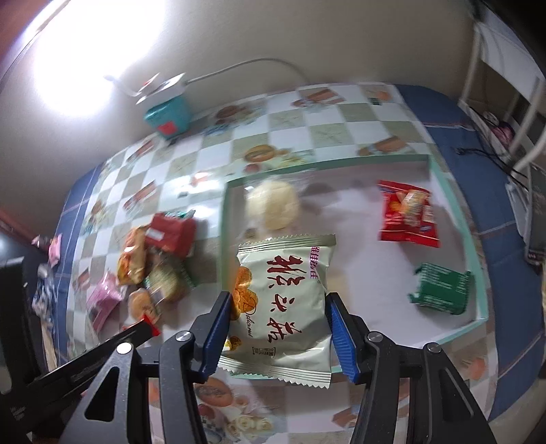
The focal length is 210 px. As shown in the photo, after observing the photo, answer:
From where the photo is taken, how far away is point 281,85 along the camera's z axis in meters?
0.368

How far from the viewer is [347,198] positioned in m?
0.248

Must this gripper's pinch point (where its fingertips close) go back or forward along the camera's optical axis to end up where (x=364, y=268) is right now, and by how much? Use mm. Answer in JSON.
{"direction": "forward", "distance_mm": 84}

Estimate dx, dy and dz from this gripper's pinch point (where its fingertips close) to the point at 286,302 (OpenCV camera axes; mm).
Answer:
(4, -4, -23)

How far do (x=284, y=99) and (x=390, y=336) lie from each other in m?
0.433

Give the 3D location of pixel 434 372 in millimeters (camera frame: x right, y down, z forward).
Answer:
(58, 48, 49)

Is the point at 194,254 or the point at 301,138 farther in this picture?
the point at 301,138

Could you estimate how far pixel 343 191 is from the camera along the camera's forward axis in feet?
0.831

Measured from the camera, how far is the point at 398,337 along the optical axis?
7.01 inches

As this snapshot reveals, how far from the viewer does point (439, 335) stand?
0.165 metres

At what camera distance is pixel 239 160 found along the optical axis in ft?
1.025

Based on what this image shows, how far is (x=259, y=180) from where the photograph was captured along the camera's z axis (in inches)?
9.01

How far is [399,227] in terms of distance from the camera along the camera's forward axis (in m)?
0.188

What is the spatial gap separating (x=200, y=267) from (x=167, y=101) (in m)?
0.346

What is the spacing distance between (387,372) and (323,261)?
69 millimetres

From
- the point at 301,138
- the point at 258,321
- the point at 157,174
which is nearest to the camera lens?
the point at 258,321

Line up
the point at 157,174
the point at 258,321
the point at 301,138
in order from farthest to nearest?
the point at 157,174 → the point at 301,138 → the point at 258,321

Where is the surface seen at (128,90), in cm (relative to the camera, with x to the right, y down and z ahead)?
(-32.4, -32.9, 28.2)

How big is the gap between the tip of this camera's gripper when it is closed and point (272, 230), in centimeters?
9.3

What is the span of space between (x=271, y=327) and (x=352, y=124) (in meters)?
0.338

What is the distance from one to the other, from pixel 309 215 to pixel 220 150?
203 mm

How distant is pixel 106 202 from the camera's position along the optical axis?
36.9 cm

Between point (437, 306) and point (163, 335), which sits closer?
point (437, 306)

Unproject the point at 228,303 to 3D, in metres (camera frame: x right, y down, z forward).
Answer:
(-0.026, 0.034, 0.108)

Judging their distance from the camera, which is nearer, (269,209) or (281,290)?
(281,290)

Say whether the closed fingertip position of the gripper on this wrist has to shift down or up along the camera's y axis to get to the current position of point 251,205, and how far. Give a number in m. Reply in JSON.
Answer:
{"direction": "up", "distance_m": 0.074}

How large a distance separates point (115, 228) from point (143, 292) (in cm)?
19.4
